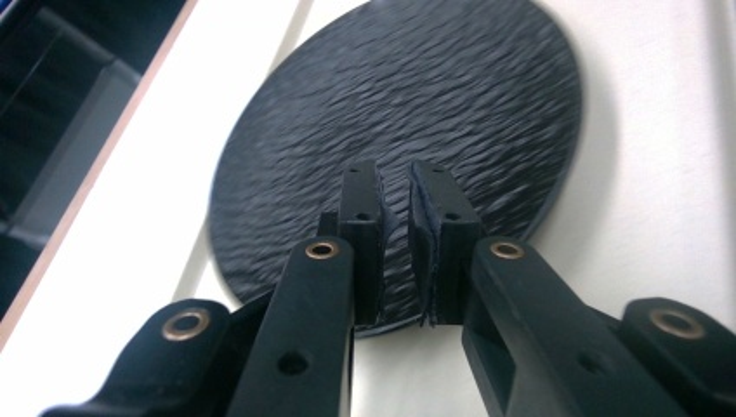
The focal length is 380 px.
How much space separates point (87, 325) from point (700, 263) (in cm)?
37.8

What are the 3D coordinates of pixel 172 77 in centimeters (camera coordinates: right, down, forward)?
(-24.0, -16.1, 46.0)

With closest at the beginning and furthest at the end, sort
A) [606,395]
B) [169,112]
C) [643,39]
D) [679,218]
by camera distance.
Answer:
1. [606,395]
2. [679,218]
3. [643,39]
4. [169,112]

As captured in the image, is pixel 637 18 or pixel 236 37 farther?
pixel 236 37

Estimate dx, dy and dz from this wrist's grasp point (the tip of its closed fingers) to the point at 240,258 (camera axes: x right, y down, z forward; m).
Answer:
(-0.077, 0.032, 0.106)

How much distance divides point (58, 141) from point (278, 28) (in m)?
1.713

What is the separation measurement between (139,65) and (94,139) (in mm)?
378

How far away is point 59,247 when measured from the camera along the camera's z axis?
16.00 inches

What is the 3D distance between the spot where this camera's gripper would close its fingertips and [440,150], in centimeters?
8.7

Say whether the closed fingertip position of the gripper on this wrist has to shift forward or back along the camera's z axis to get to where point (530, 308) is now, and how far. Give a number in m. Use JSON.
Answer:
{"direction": "back", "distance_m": 0.046}

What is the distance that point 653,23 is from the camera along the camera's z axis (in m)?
0.171

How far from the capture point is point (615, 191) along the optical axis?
5.80 inches

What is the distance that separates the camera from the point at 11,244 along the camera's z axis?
1307 millimetres

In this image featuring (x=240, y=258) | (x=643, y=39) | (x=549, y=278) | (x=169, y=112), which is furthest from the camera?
(x=169, y=112)

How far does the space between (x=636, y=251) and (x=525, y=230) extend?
38 mm

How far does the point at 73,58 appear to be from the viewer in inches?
58.74

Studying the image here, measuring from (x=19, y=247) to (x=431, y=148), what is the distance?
5.618 feet

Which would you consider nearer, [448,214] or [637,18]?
[448,214]

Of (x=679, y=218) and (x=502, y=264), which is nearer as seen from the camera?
(x=502, y=264)

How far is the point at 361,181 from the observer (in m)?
0.111

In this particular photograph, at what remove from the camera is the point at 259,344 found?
0.186 feet

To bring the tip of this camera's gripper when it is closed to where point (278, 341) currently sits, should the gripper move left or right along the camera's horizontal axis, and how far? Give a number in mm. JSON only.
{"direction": "left", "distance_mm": 18}

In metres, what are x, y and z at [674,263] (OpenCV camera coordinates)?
(0.104, 0.018, 0.126)

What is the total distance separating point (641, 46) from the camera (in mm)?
169

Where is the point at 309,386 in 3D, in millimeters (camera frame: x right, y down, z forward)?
(-8, 24, 50)

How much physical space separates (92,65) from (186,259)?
5.700ft

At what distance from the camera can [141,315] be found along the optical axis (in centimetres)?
26.3
